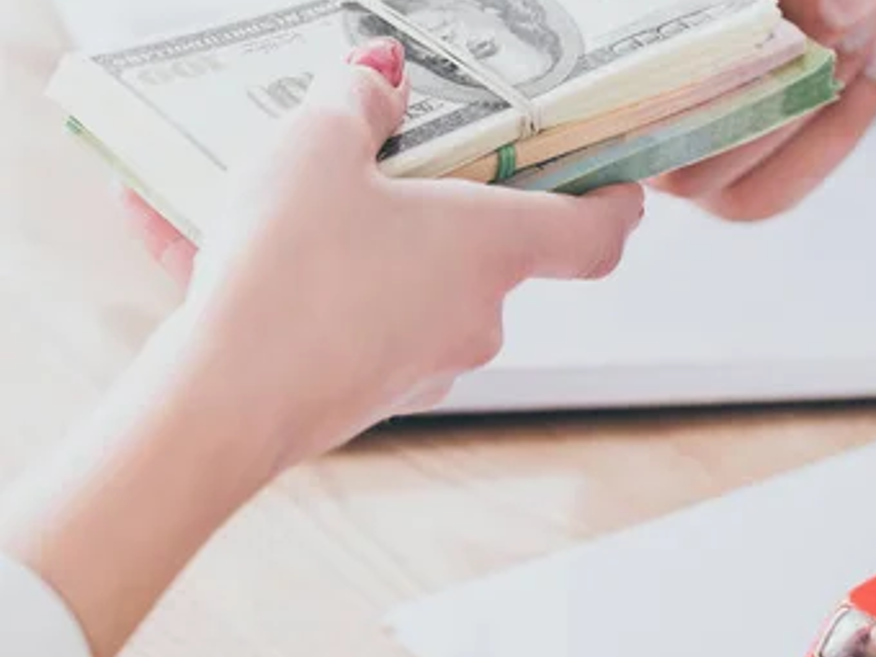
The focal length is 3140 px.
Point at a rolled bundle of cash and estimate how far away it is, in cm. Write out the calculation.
Pixel: (483, 63)
Edges: (57, 101), (830, 55)
Span in the image = sqrt((830 - 57)^2 + (101 - 55)^2) = 774 px
True span: about 15.5 cm
Depth = focal length * true span / span in the image = 3140 * 15.5 / 774 = 62.9 cm
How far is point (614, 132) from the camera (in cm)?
62.0
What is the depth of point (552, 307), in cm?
69.4
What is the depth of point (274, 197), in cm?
53.0
